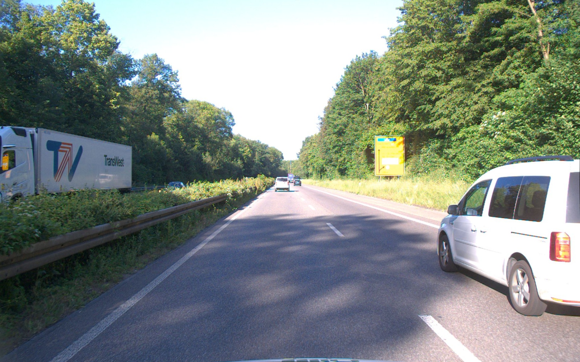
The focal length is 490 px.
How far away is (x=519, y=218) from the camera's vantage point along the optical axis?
5973mm

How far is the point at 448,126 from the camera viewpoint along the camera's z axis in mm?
35829

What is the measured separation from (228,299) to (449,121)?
101 feet

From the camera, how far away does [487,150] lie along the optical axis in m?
29.2

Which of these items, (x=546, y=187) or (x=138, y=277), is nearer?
(x=546, y=187)

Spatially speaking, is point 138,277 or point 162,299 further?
point 138,277

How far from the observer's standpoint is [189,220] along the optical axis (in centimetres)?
1386

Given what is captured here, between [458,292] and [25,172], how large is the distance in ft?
64.6

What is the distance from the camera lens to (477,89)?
32.3 metres

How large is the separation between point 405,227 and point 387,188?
24246 millimetres

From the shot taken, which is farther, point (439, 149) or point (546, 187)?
point (439, 149)

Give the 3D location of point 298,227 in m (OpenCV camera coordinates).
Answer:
(0.14, 1.54, 15.88)

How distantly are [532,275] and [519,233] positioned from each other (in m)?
0.52

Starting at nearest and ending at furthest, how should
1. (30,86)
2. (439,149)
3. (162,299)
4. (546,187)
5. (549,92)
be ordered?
(546,187)
(162,299)
(549,92)
(439,149)
(30,86)

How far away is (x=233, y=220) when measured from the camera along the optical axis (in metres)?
18.2

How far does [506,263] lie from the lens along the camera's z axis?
629 centimetres

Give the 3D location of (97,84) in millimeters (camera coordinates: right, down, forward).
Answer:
(-20181, -9151, 49831)

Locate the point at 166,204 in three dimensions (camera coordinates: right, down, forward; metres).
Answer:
(-3.70, 0.72, 14.12)

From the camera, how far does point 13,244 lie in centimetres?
499

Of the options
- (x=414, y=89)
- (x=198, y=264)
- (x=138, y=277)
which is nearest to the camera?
(x=138, y=277)

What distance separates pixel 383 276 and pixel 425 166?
36.9 meters

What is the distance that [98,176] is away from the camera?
29055 mm

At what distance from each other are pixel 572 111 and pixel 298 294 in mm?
19461
